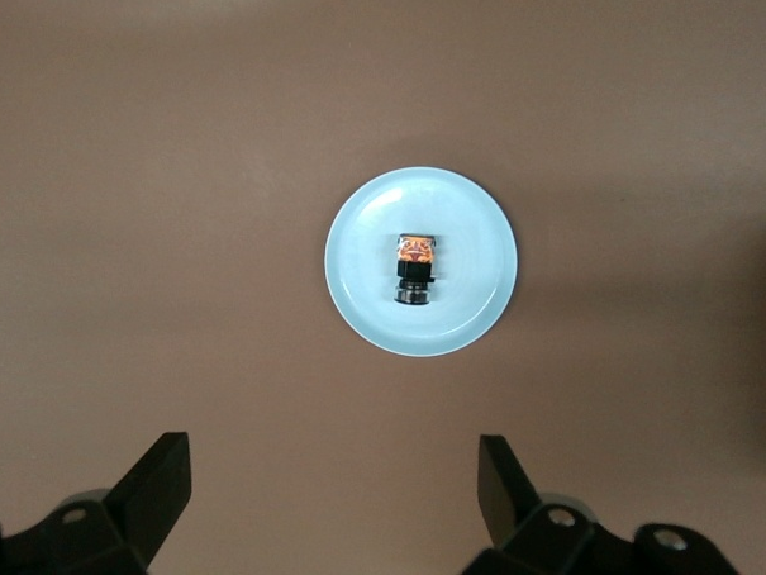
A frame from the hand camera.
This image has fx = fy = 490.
Sideways move to line up with the switch at (413, 270), please. (in metres) Roughly is fine. Digits only. Use signs: + is right.
0.06

How far into the scene is the switch at (413, 270), counting from the camera, in metres? Roughly is fine. Digits only.
0.47

